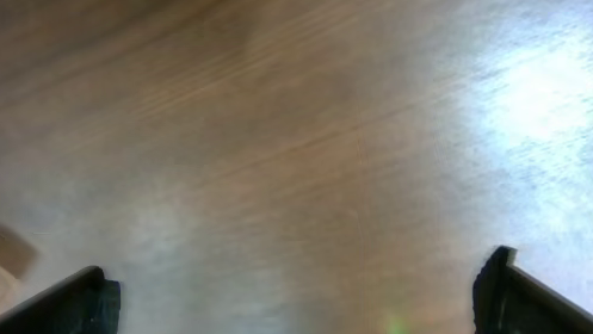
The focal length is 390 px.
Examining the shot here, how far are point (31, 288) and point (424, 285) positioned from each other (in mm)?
256

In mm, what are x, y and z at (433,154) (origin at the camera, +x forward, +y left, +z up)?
(191, -66, 6)

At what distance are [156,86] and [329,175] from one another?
0.306 feet

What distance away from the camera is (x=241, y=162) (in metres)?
0.192

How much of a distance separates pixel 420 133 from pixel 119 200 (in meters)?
0.159

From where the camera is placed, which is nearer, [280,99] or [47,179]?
[280,99]

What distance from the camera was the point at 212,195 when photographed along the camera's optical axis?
204 mm

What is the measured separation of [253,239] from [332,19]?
130 mm

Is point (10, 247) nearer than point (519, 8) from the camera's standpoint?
No

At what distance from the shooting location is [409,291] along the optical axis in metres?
0.254

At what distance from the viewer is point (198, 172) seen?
0.195 m

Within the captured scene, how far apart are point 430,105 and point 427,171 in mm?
37

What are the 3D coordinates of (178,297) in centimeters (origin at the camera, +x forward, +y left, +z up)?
(25.6, 7.9, -8.6)

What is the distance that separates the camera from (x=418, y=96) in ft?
0.563

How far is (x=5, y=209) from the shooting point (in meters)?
0.209

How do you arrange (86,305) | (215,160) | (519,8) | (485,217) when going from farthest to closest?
(485,217) > (215,160) > (519,8) > (86,305)

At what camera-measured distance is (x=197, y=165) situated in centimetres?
19.2

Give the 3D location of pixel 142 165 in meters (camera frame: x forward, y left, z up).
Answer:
(0.192, 0.078, 0.001)

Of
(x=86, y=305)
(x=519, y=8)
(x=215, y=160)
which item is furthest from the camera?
(x=215, y=160)

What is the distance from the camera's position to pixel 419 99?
0.173 metres

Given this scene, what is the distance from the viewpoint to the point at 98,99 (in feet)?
0.557
